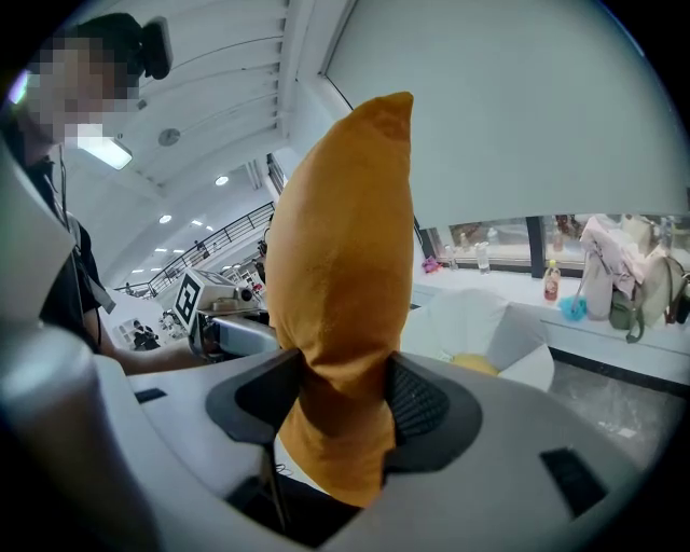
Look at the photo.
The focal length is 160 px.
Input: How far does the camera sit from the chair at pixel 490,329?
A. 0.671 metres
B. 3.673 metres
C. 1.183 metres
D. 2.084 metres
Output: A
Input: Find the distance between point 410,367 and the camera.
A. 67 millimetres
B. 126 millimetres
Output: A
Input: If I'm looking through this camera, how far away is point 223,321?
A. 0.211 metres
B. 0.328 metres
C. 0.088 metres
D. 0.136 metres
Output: D
